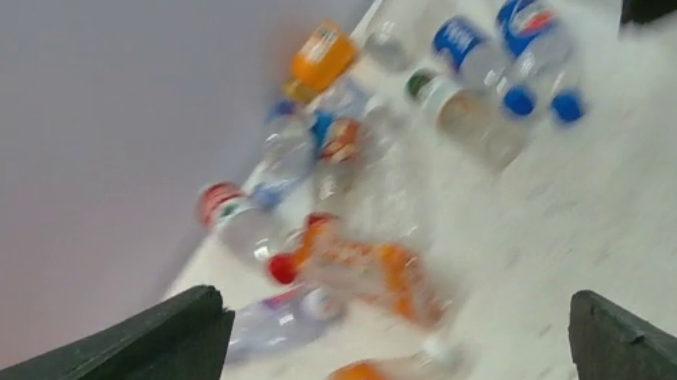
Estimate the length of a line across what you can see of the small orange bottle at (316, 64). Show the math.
Real size ≈ 11.9 cm
Endpoints: (285, 95), (345, 36)
Size in the image = √((345 - 285)² + (95 - 36)²) = 84 px
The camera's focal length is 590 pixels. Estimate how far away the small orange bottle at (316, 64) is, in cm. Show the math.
Distance = focal length × real size / size in the image = 590 × 11.9 / 84 = 83.6 cm
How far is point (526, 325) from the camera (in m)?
0.490
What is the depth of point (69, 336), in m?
0.702
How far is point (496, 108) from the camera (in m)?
0.591
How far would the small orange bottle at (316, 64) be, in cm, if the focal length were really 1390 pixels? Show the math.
Distance = focal length × real size / size in the image = 1390 × 11.9 / 84 = 196.9 cm
